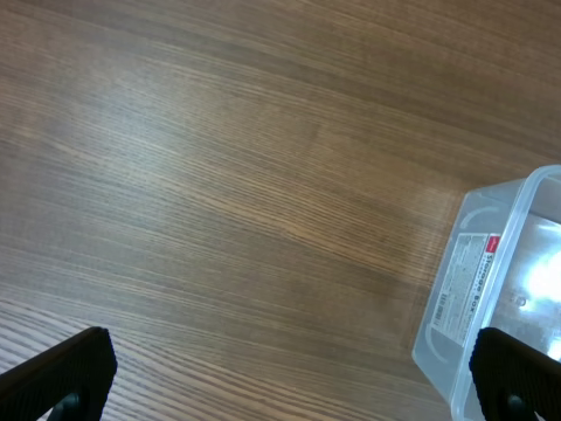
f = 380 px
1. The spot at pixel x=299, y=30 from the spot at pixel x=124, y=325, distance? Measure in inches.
The estimated distance from the spot at pixel x=124, y=325 to the spot at pixel x=299, y=30 is 11.4 inches.
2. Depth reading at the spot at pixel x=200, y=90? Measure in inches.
The distance between the lens and the spot at pixel x=200, y=90 is 12.7 inches.
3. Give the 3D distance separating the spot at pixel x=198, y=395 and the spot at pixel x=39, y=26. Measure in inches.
The real-world distance between the spot at pixel x=198, y=395 and the spot at pixel x=39, y=26 is approximately 13.1 inches.
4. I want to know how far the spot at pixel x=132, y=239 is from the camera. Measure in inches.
Measured from the camera, the spot at pixel x=132, y=239 is 12.5 inches away.
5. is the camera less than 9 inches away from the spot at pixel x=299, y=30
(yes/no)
No.
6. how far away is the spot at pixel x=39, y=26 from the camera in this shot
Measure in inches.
Relative to the camera, the spot at pixel x=39, y=26 sits at a depth of 12.5 inches.
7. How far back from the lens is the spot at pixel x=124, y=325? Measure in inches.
The camera sees the spot at pixel x=124, y=325 at a depth of 12.5 inches.
